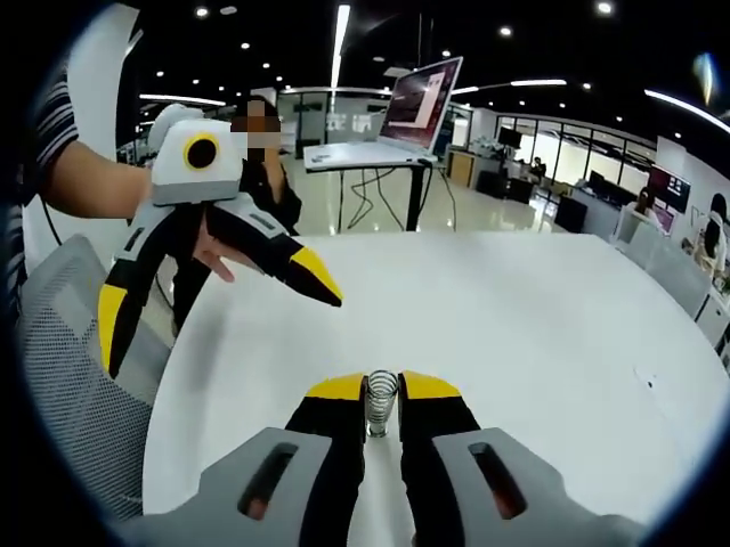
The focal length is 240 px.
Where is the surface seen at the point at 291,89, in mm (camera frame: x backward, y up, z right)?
(-4043, 4010, -1865)

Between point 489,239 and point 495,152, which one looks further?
point 495,152

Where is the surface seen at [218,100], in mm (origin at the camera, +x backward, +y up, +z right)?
(-3605, 3846, -3575)

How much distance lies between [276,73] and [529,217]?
576.0cm

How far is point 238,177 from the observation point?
16.0 cm

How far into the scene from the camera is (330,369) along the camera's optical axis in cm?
20.7

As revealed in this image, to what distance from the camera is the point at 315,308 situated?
0.28 meters

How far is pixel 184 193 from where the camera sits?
131 millimetres

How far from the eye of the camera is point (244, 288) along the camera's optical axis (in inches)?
11.77

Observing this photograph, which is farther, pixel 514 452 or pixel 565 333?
pixel 565 333

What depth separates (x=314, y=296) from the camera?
162mm

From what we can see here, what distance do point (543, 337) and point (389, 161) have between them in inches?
15.62

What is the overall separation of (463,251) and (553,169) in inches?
211.47

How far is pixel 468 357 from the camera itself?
0.23 metres

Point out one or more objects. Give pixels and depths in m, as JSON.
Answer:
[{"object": "small metal spring", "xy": [381, 400], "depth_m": 0.110}]

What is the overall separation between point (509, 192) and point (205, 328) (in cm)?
489.8

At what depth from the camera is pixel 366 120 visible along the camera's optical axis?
14.882 feet

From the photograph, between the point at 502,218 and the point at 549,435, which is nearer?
the point at 549,435
